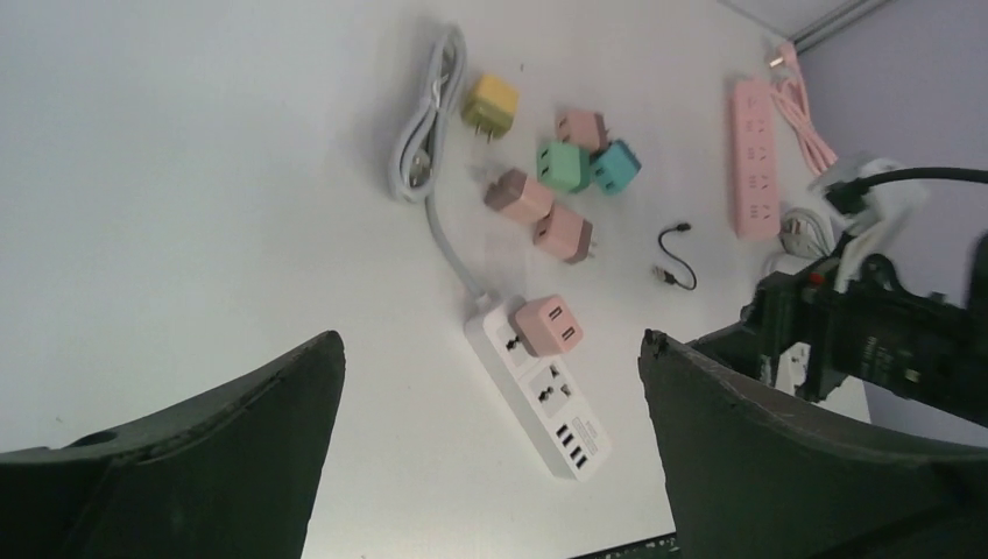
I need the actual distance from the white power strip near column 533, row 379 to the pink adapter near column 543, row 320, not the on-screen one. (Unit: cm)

Roughly 6.2 cm in a straight line.

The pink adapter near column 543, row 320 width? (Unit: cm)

Roughly 4.3 cm.

